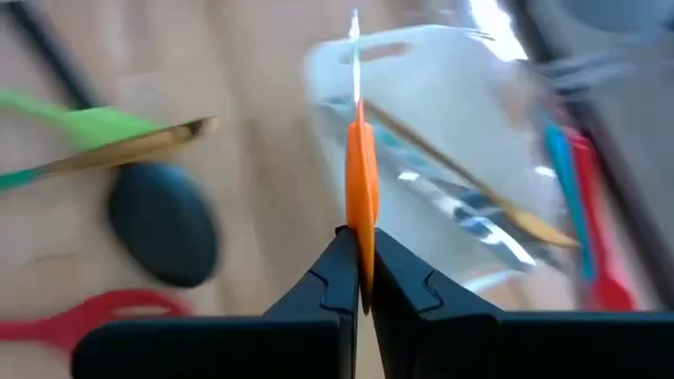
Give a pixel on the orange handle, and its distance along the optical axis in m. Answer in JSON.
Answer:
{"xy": [362, 237], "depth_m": 0.094}

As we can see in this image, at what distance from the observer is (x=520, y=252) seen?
0.790ft

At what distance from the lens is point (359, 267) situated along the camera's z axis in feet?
0.286

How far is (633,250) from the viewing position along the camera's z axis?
1.145 ft

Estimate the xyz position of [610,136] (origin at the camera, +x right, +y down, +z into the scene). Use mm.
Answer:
(297, -55, 366)

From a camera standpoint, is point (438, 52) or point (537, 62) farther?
point (537, 62)

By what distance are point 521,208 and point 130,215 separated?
0.952ft

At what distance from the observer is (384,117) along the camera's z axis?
312 millimetres

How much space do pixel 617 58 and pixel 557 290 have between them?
266 millimetres

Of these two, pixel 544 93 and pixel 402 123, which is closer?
pixel 402 123

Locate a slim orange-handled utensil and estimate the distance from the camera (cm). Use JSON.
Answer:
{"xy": [359, 173], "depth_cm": 10.1}

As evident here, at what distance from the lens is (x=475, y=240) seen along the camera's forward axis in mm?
252

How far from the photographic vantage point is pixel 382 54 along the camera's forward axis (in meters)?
0.287

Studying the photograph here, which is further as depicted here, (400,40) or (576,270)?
(576,270)

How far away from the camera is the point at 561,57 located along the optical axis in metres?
0.392

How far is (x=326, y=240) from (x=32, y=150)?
246mm

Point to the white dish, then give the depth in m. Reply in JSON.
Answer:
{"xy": [422, 73], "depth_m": 0.321}

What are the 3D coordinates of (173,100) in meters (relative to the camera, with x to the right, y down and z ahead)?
(-0.143, -0.076, 0.302)

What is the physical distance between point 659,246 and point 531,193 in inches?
8.18

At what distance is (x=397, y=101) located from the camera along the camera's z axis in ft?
1.116
